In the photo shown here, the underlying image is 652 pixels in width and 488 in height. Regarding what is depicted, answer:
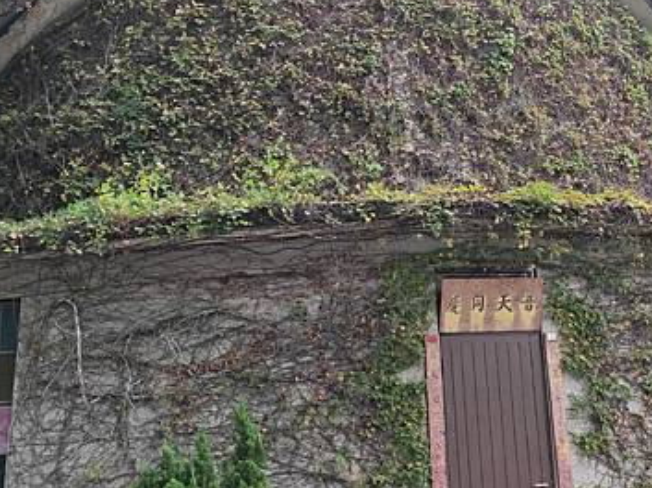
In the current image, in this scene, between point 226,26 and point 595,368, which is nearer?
point 595,368

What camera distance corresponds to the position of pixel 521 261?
7.71 meters

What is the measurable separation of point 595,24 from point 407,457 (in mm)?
5983

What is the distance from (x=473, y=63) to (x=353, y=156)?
1.78 metres

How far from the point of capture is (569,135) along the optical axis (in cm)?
950

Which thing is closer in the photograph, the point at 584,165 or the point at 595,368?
the point at 595,368

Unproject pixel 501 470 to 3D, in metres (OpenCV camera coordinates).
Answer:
(1.46, 1.88, 7.44)

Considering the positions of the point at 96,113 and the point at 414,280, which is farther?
the point at 96,113

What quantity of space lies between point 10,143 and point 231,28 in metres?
2.80

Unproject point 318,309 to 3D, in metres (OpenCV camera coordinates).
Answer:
(-0.06, 0.55, 7.51)

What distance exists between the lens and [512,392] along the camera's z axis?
300 inches

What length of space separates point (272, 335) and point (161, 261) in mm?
1140

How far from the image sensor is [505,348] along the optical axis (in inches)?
302

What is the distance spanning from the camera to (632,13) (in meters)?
10.9

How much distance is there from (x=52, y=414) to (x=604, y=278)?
490 cm

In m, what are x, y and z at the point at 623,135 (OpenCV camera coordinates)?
(3.40, -1.23, 9.95)

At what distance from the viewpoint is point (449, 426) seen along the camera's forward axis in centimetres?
740

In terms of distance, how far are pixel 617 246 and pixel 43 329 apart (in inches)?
201

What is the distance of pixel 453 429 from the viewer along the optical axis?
7401mm

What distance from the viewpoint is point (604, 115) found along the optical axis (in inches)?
390

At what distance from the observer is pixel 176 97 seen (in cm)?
912
